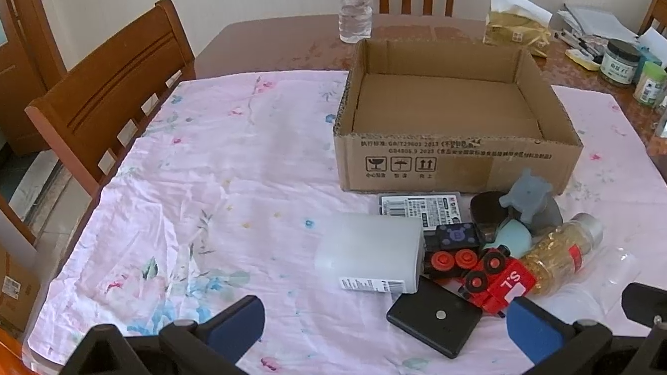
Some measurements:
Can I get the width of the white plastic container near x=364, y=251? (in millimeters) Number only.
85
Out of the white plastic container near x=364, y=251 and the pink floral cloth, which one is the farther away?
pink floral cloth
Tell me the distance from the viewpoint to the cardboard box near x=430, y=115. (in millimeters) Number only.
467
